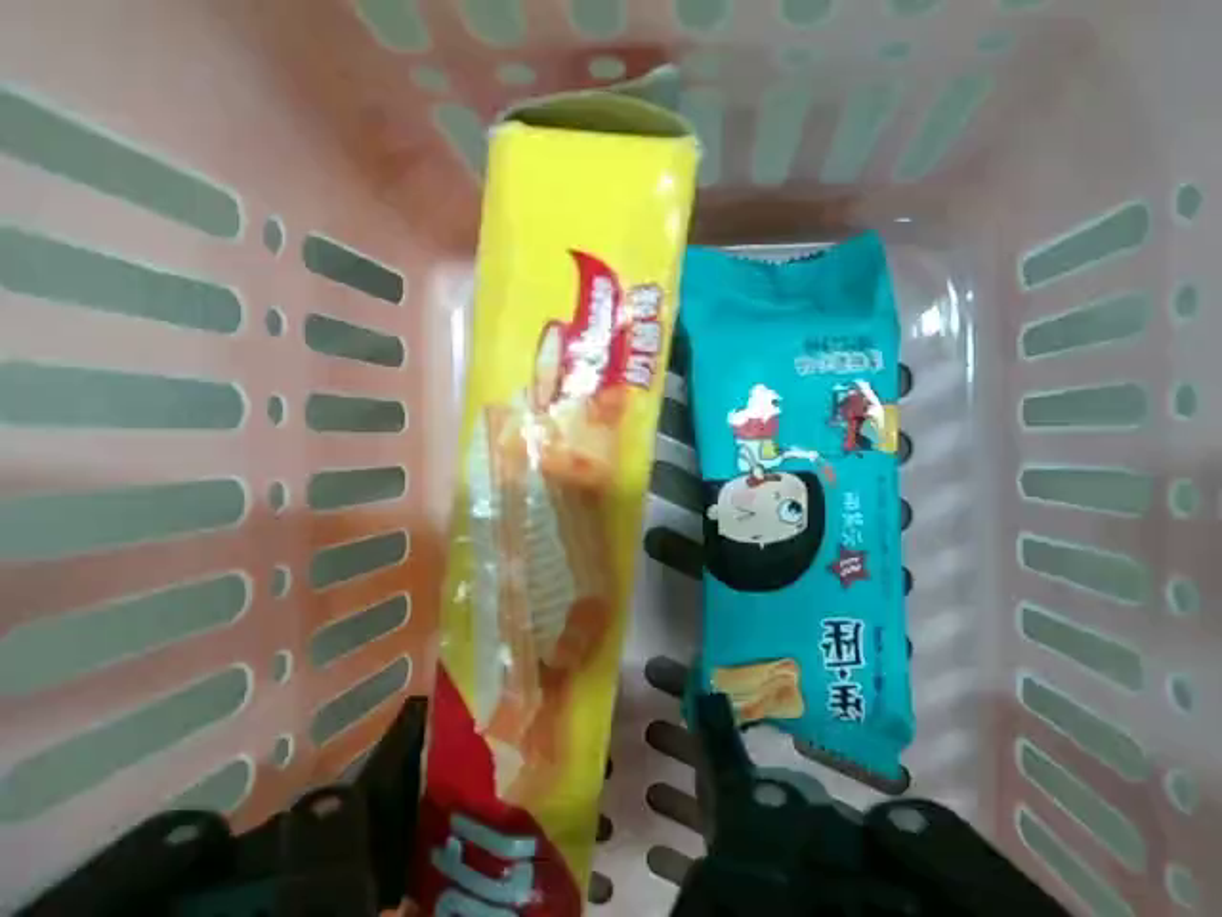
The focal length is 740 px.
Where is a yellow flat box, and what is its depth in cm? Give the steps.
Location: (552, 478)
Opposite edges: (455, 497), (641, 520)
Apparent size = sqrt((641 - 455)^2 + (520 - 497)^2) = 187 px
True size: about 2.9 cm
Depth = focal length * true size / apparent size = 740 * 2.9 / 187 = 11.5 cm
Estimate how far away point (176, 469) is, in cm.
11.7
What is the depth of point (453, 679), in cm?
11.6
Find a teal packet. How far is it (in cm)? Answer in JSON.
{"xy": [799, 516], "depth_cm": 16.8}
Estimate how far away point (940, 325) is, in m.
0.20
